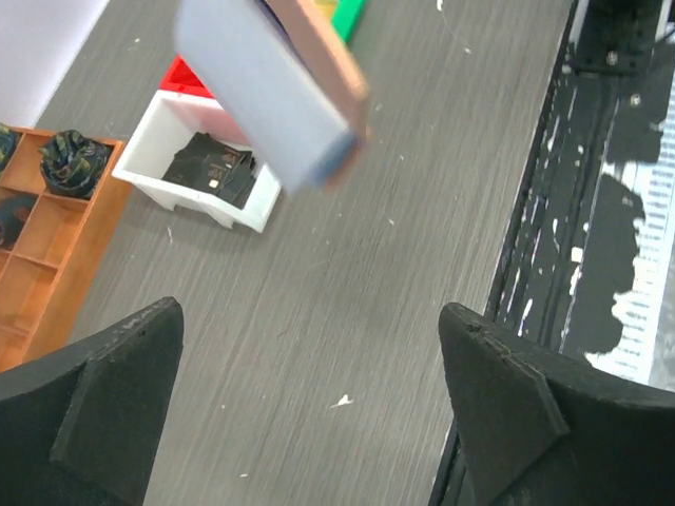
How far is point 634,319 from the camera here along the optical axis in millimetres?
405

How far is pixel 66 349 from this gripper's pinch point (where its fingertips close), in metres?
0.072

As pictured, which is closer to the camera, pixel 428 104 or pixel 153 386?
pixel 153 386

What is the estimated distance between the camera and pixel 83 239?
53.3cm

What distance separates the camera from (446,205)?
48.5cm

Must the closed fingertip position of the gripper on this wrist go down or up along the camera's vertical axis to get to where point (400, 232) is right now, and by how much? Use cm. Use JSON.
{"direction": "up", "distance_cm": 4.0}

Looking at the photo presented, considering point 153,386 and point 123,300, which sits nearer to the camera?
point 153,386

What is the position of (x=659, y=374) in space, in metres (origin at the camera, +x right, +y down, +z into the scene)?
(0.268, 0.101, 0.387)

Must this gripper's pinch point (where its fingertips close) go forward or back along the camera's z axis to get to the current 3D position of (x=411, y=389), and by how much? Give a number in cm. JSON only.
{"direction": "forward", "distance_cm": 28.0}

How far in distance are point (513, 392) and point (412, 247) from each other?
0.386m

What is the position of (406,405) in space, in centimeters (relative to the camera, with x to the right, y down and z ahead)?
(6.4, 14.2, 42.5)

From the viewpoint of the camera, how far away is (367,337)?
0.455 m

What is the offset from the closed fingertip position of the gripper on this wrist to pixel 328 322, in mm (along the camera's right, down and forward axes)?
(0, 52, 320)

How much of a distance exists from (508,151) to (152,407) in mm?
462

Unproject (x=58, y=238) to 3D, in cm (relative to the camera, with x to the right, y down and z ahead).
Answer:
(-36.4, -1.9, 57.5)

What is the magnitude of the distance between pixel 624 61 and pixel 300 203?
375mm

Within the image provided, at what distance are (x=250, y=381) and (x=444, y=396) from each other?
19.3 centimetres

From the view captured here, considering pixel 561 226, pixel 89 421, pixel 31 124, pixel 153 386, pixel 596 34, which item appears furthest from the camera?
pixel 31 124

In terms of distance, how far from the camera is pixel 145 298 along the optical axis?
1.735 feet

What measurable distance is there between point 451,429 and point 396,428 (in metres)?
0.050

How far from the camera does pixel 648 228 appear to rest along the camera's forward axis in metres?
0.430

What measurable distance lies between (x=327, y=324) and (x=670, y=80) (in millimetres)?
427

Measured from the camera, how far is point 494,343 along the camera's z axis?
0.106m

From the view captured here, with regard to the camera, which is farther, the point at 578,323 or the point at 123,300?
the point at 123,300

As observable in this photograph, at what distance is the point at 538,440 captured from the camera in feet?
0.277

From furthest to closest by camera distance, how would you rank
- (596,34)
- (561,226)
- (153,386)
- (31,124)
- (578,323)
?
(31,124) > (596,34) > (561,226) > (578,323) > (153,386)

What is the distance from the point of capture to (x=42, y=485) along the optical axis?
7.1 cm
